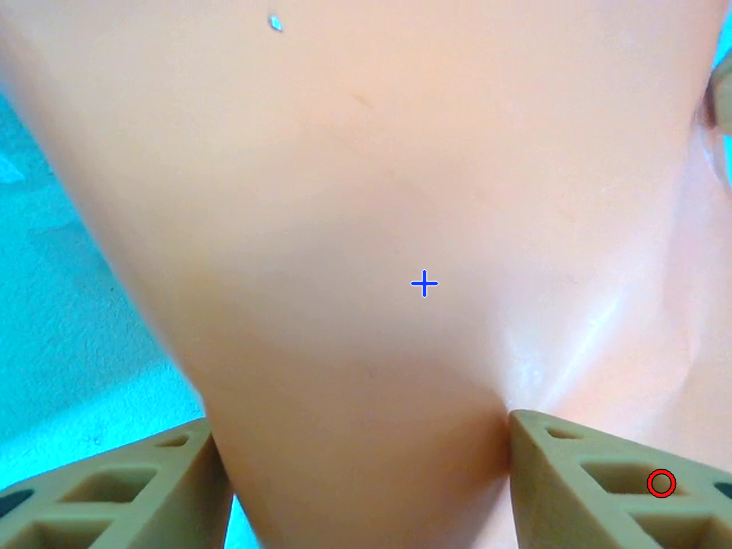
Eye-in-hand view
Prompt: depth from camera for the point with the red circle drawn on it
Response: 6.5 cm

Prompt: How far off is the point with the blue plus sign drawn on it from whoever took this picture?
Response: 9.5 cm

